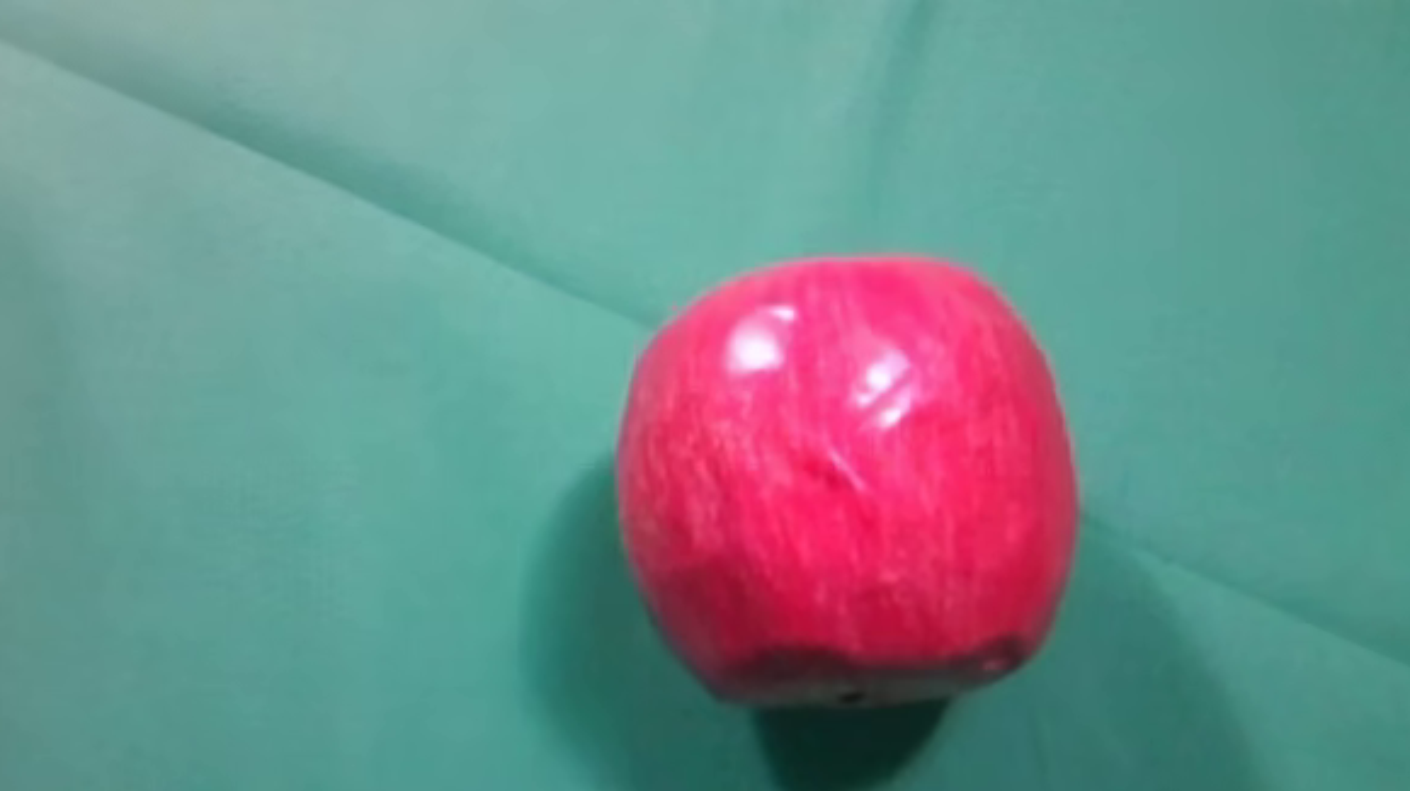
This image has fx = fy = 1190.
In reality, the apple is 0.071 m wide.
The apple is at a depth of 0.168 m.
